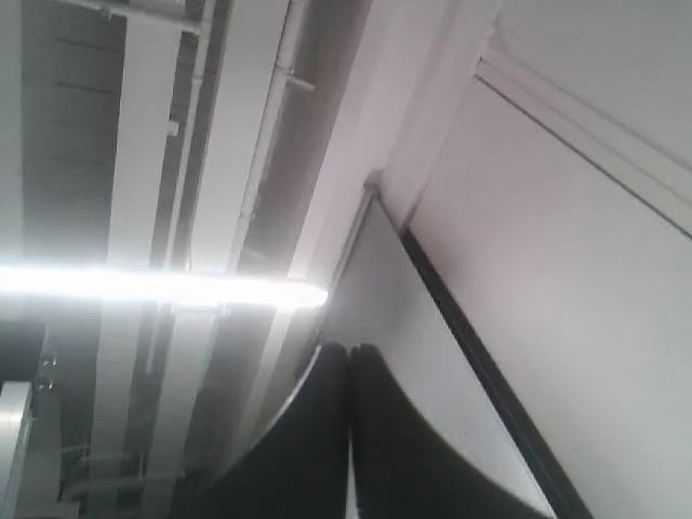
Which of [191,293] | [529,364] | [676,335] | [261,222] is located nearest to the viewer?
[676,335]

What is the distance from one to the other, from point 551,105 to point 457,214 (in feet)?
1.787

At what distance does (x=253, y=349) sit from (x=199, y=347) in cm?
38.3

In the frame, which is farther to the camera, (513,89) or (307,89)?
(307,89)

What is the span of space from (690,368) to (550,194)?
0.603 m

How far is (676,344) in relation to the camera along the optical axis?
1252 millimetres

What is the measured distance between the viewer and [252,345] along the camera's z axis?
9.781ft

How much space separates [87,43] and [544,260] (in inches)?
83.81

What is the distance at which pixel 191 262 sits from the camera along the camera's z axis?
2.268 m

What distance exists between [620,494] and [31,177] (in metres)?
2.712

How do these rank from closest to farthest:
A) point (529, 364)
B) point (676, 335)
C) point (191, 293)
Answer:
point (676, 335), point (529, 364), point (191, 293)

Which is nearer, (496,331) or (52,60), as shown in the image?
(496,331)

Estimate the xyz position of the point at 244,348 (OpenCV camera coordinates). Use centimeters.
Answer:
(-57.9, 66.5, 310.0)

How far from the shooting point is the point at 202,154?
202.1 centimetres

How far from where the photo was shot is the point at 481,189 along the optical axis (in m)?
1.911

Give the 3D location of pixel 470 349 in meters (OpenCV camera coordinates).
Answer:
(0.447, 0.410, 1.894)

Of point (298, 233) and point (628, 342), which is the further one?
point (298, 233)

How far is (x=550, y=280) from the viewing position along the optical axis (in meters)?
1.600

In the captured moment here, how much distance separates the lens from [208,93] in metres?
1.995

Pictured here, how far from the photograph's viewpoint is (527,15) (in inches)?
69.11

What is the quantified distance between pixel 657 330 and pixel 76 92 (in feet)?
8.186

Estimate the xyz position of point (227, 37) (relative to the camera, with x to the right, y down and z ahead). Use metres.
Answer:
(-0.383, -0.644, 1.755)

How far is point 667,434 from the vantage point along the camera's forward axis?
4.117ft
